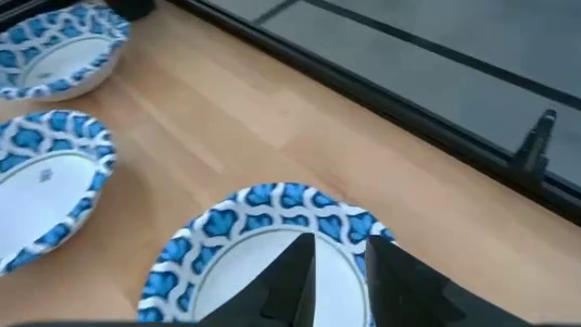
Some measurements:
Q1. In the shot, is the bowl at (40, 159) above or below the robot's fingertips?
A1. above

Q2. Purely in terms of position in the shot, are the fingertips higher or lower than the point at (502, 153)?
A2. lower

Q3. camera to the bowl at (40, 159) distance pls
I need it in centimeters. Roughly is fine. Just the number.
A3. 36

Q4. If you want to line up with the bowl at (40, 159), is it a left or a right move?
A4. left

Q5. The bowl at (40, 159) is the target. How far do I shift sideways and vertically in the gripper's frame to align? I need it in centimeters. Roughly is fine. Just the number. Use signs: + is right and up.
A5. (-29, -4)

